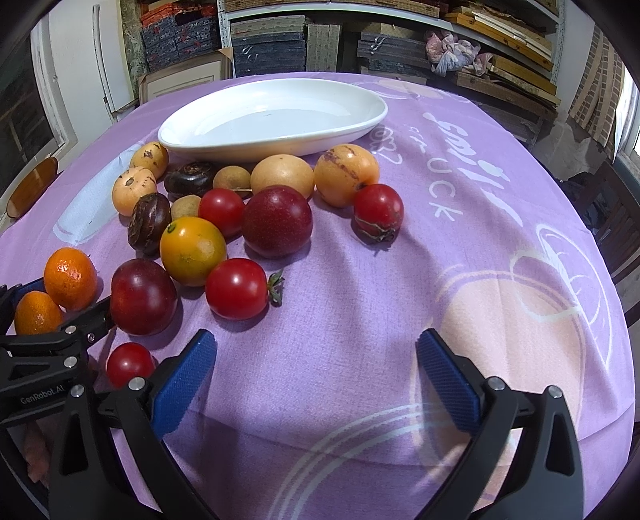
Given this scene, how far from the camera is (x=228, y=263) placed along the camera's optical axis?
10.9 centimetres

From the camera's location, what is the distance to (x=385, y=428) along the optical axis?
88mm

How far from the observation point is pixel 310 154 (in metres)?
0.189

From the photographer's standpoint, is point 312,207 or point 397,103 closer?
point 312,207

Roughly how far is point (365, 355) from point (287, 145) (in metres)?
0.146

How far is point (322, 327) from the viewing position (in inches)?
4.64

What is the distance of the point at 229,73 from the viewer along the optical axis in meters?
0.958

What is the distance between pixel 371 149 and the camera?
0.717 ft

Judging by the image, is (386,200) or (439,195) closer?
(386,200)

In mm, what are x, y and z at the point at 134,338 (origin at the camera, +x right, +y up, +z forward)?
(-104, -43, 107)

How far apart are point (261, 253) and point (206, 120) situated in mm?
253

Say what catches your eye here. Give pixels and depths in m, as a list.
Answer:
- cherry tomato (130, 363): 0.082 m
- yellow-orange fruit (193, 250): 0.110 m
- larger tomato (237, 289): 0.104 m
- white oval dish (276, 116): 0.260 m
- dark red plum (143, 296): 0.093 m
- purple-red fruit (277, 220): 0.121 m

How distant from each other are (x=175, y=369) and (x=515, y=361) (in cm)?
16.8

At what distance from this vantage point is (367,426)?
89mm

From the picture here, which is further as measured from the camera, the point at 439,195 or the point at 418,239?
the point at 439,195

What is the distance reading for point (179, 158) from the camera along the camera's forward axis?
0.219 meters

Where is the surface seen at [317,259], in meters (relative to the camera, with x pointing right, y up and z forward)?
(0.001, 0.002, 0.142)

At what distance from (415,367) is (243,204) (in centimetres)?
13.2
